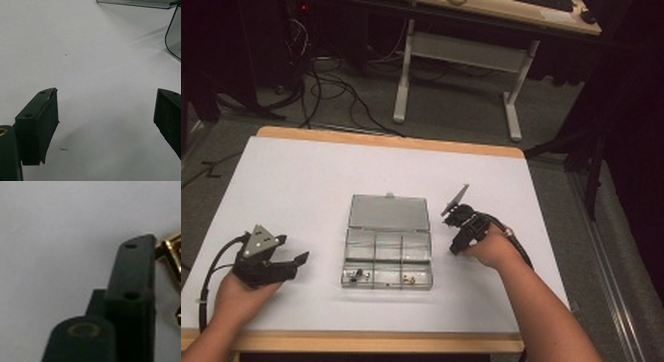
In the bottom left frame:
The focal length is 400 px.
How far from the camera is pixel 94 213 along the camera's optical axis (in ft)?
0.358

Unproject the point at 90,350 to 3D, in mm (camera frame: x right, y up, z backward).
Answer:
(0, -13, -66)

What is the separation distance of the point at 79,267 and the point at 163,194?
0.031m

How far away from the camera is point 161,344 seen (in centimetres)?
11.5

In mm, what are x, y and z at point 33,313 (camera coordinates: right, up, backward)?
(-16, -12, -119)

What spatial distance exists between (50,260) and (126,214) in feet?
0.082

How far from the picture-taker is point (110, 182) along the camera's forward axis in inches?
4.18

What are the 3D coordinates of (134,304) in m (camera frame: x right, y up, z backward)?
(0.008, -0.006, -0.071)

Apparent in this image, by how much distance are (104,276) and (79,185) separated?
0.026 m

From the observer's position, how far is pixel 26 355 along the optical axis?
12.3 cm

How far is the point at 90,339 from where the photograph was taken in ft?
0.224

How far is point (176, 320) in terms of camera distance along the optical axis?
0.370ft

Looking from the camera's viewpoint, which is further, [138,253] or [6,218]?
[6,218]

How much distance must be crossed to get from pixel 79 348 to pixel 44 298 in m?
0.052

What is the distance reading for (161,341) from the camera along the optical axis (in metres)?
0.115

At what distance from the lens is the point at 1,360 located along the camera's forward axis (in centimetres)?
12.4

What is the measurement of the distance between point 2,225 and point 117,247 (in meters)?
0.032

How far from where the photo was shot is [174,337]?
0.114 metres
